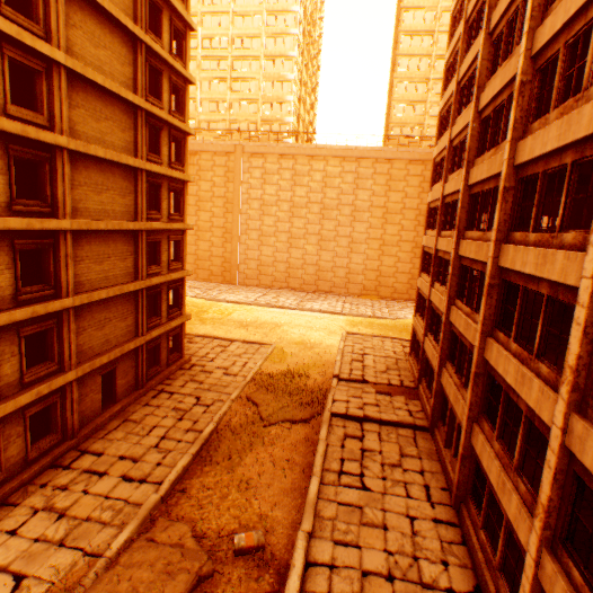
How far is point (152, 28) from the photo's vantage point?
21.8 m

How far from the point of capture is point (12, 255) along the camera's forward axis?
12.5 meters

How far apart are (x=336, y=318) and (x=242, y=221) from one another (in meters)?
20.5

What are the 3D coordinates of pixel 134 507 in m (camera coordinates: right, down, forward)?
(-5.63, 7.34, 12.97)

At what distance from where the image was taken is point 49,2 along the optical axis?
12520 mm

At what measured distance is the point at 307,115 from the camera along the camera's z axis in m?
66.1

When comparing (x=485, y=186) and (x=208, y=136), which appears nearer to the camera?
(x=485, y=186)

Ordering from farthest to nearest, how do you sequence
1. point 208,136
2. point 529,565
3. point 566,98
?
point 208,136, point 566,98, point 529,565

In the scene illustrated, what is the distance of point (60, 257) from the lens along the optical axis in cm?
1430

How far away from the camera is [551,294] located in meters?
8.11

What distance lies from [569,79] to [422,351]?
15.0 meters

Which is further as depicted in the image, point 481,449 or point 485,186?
point 485,186

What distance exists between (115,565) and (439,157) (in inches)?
998

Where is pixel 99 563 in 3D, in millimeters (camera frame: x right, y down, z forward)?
(-5625, 7615, 10736)

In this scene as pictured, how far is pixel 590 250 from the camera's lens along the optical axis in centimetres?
653

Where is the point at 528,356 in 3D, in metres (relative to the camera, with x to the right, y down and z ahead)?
(5.83, 1.50, 8.99)

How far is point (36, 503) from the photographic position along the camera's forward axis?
507 inches

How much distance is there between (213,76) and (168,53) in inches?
1588

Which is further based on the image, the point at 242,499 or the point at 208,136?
the point at 208,136

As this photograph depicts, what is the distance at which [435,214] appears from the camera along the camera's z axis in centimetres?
2302

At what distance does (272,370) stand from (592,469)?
20.5 meters

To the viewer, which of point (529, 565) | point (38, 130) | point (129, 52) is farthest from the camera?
point (129, 52)

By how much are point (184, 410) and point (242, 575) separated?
10236 mm
